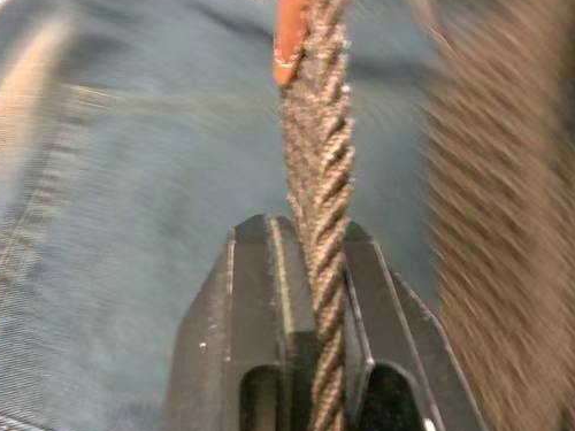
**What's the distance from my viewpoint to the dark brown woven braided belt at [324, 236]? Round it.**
Close to 0.07 m.

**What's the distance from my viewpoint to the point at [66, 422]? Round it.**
Close to 0.17 m.

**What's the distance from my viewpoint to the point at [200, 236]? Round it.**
Close to 0.18 m.

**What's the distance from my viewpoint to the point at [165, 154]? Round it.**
Close to 0.19 m.

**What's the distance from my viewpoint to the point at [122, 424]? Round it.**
Close to 0.16 m.

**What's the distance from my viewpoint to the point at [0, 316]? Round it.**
Close to 0.18 m.

